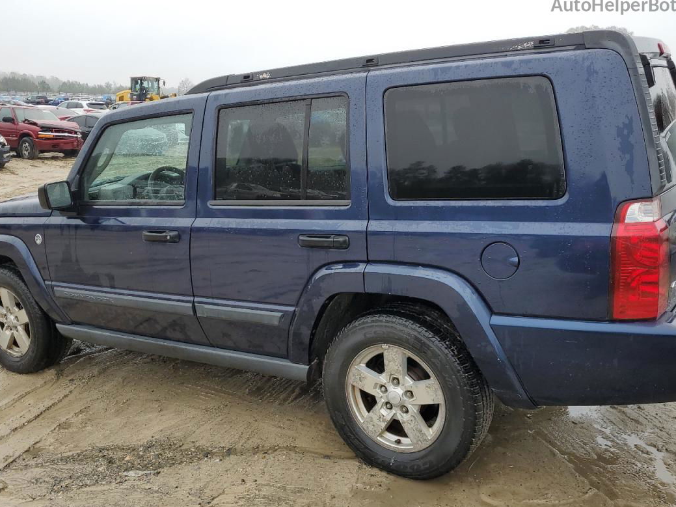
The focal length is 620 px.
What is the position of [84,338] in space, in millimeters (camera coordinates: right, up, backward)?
(-1672, -558, -4101)

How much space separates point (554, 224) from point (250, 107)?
1699 millimetres

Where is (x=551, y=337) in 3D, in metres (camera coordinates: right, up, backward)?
(0.86, -0.34, -2.48)

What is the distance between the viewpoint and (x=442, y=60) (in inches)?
108

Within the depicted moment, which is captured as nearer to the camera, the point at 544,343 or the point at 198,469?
the point at 544,343

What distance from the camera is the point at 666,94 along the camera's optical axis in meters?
2.93

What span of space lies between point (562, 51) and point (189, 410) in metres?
2.84

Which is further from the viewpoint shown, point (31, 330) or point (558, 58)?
point (31, 330)

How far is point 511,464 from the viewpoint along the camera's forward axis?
3.03m

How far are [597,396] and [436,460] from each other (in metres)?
0.77

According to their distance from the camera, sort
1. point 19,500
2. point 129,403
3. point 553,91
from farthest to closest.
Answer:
point 129,403, point 19,500, point 553,91

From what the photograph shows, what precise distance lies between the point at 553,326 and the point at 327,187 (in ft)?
3.99

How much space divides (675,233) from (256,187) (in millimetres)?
1952

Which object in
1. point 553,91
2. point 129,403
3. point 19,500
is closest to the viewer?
point 553,91

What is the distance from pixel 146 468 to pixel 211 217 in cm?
134

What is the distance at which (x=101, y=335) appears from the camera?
13.1 feet

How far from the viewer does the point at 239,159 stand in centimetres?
330

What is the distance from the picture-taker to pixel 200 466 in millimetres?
3151

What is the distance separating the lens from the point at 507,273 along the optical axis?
99.1 inches

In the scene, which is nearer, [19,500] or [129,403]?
[19,500]

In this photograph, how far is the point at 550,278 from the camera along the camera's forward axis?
2430 millimetres

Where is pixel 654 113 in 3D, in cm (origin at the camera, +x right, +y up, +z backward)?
(127, 56, -249)

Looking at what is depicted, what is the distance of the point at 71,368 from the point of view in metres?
4.51
